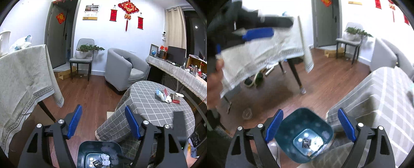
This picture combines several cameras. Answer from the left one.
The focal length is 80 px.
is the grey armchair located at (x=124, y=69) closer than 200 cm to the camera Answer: yes
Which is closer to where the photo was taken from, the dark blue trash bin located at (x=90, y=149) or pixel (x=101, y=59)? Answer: the dark blue trash bin located at (x=90, y=149)
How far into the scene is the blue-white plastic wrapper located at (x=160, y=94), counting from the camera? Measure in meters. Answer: 0.315 m
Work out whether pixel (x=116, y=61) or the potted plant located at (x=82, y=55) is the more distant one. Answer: the potted plant located at (x=82, y=55)
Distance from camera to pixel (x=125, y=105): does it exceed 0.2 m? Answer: yes
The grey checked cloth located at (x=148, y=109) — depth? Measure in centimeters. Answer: 26.7 cm
